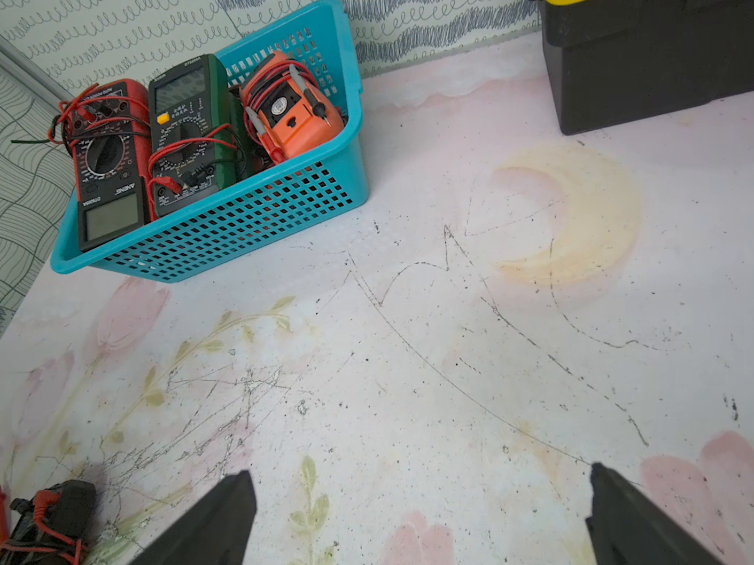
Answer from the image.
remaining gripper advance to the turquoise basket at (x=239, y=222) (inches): 11.8
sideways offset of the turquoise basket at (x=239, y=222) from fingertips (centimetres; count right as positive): -18.6
